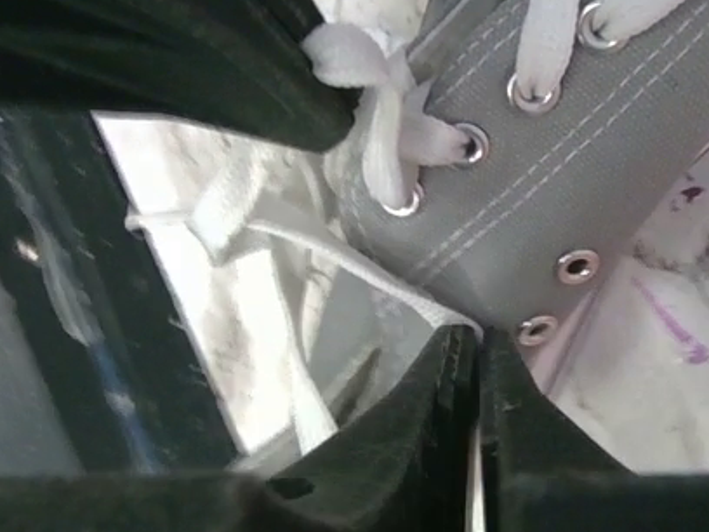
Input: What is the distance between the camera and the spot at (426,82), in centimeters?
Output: 13.6 centimeters
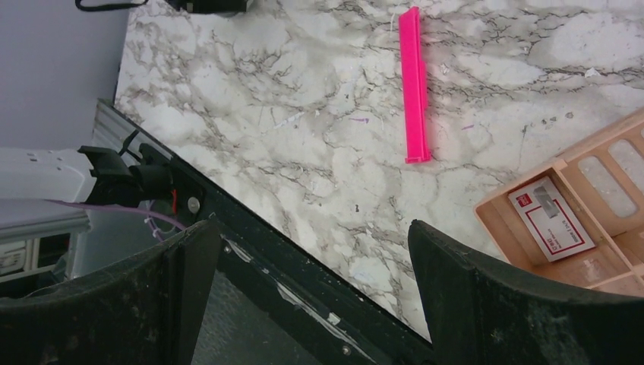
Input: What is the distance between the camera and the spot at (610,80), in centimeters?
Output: 27.2 centimeters
